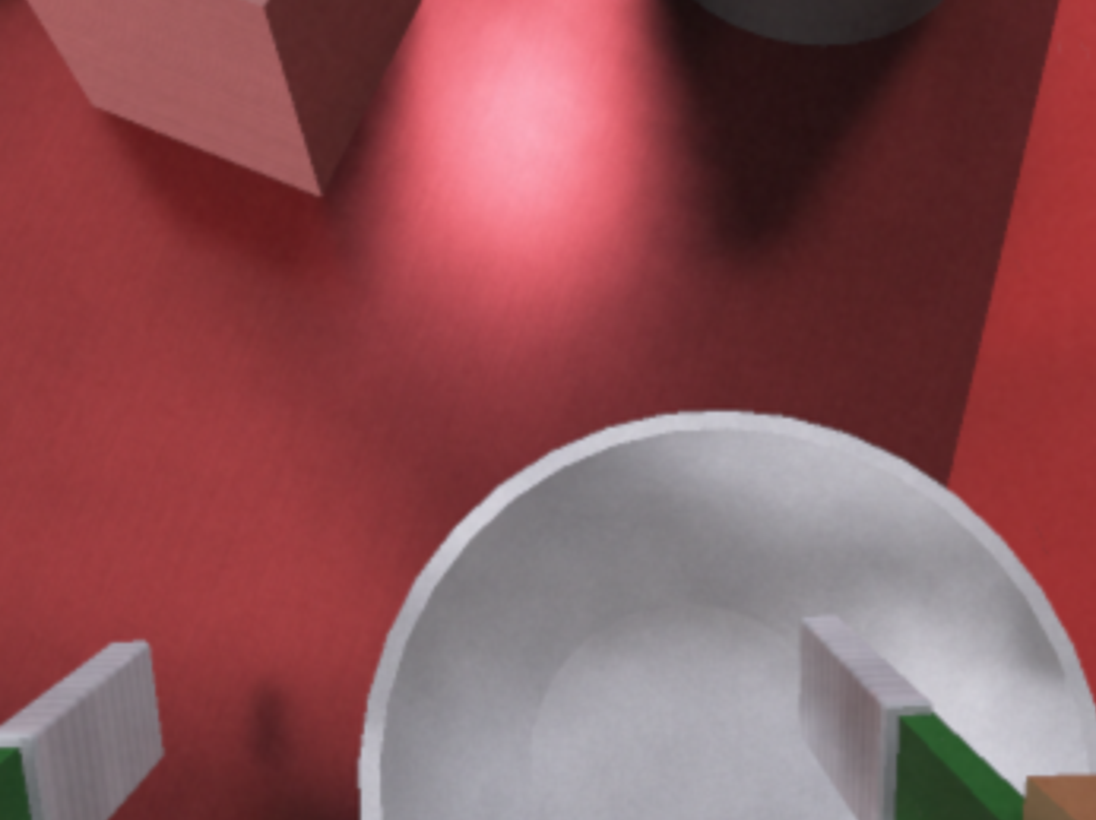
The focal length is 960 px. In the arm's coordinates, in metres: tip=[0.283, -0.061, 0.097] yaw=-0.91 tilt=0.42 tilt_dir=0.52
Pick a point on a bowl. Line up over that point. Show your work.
Bowl: at (682, 805)
Going straight down, the gripper lands at: (478, 697)
Gap right in the image: about 0.038 m
Gap up in the image: about -0.021 m
Image right, in the arm's axes = (cos(yaw), sin(yaw)) = (cos(-0.91), sin(-0.91)) = (0.614, -0.790)
Image up, in the arm's axes = (-sin(yaw), cos(yaw)) = (0.790, 0.614)
Move = gap right * image right + gap up * image up = 0.038 * (0.614, -0.790) + (-0.021) * (0.790, 0.614) = (0.007, -0.043) m
New position = tip + move = (0.283, -0.061) + (0.007, -0.043) = (0.290, -0.104) m
Length of the move = sqrt(0.007^2 + (-0.043)^2) = 0.044 m
Already lined up (within 0.02 m)? 0.044 >= 0.02, so no
